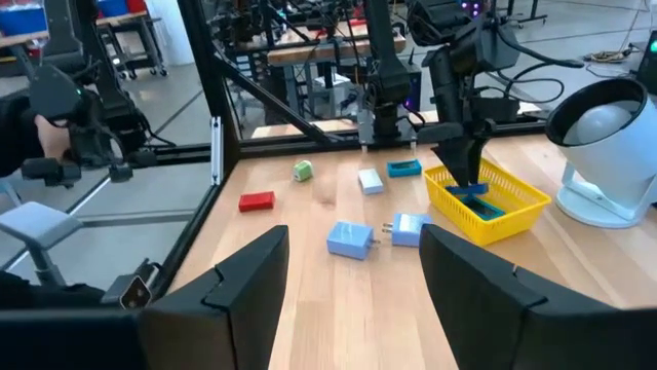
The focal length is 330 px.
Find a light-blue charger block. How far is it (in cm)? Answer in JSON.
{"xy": [407, 225], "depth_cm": 47.6}
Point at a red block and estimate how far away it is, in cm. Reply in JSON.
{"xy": [259, 200], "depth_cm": 60.1}
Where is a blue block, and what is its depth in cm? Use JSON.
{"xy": [350, 237], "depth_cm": 47.3}
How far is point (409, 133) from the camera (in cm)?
75.2
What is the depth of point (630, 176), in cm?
41.8
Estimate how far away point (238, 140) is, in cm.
78.5
